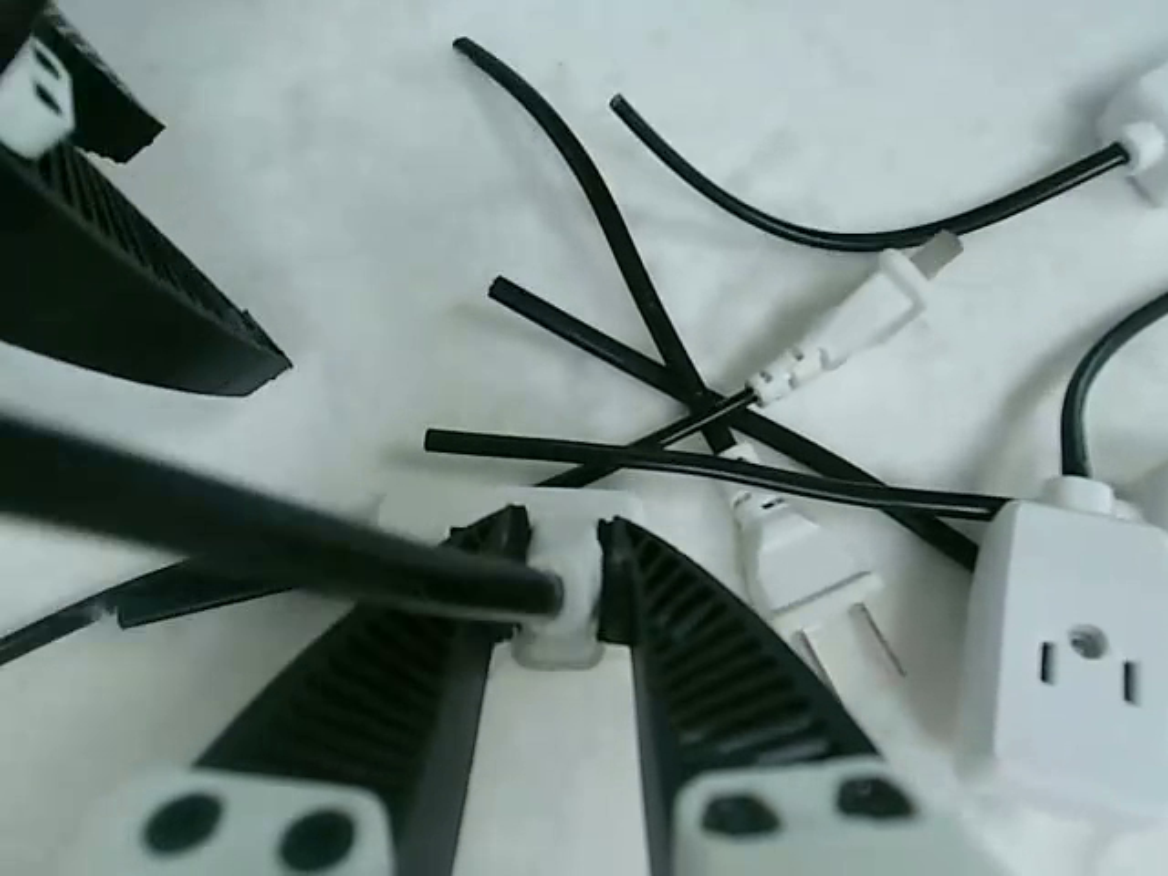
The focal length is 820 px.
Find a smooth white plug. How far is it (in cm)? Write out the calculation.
Location: (889, 300)
Endpoints: (783, 396), (952, 235)
Apparent size = √((952 − 783)² + (396 − 235)²) = 233 px
Real size ≈ 5.4 cm
Depth = focal length × real size ÷ apparent size = 820 × 5.4 ÷ 233 = 19.0 cm
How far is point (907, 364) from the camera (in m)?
0.18
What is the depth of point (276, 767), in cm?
8.2
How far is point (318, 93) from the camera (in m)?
0.20
